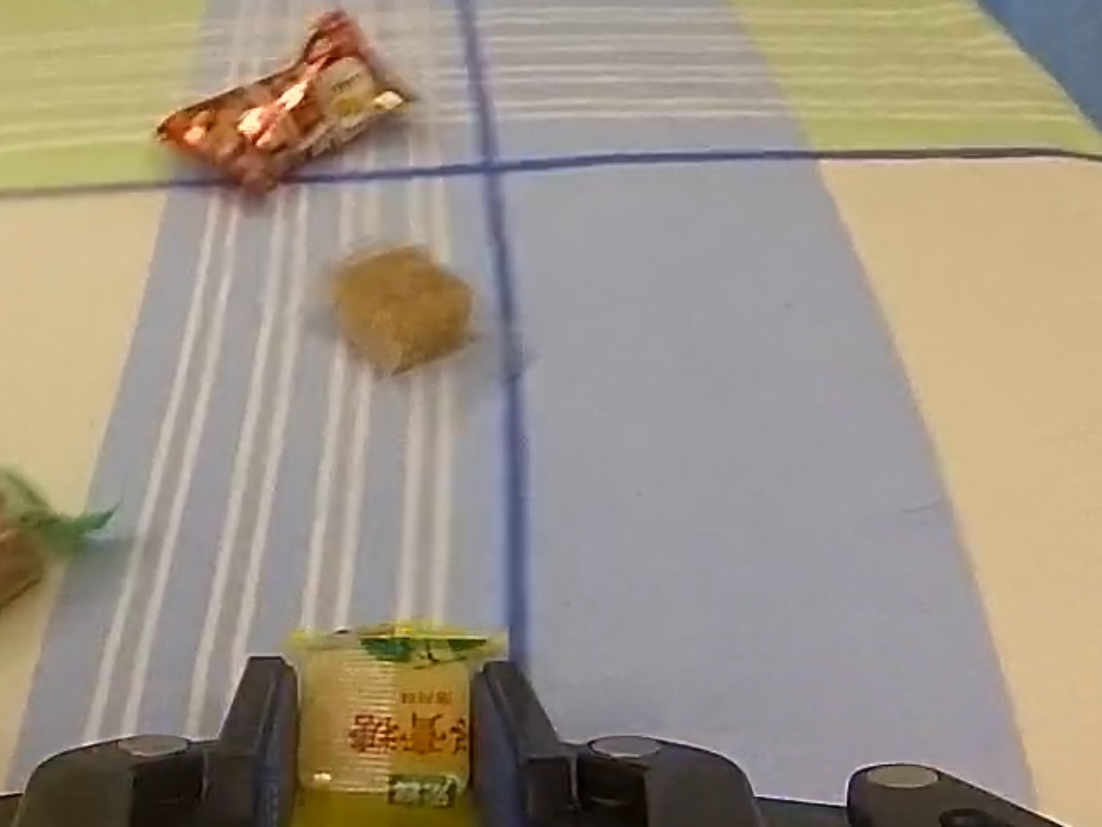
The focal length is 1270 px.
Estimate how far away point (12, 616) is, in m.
0.19
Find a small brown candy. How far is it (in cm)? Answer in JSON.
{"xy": [399, 306], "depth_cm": 23.2}
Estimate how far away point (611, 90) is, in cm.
30.4
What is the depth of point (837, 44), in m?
0.32
